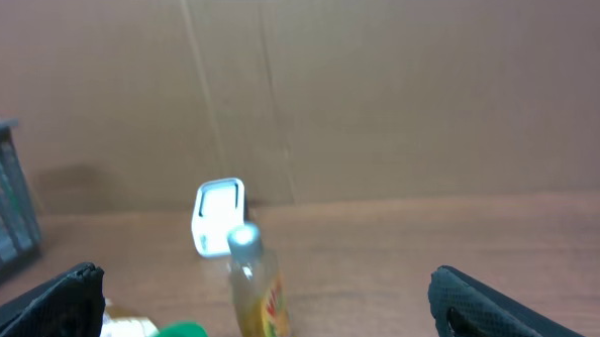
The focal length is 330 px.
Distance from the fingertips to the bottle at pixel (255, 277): 21.7 cm.
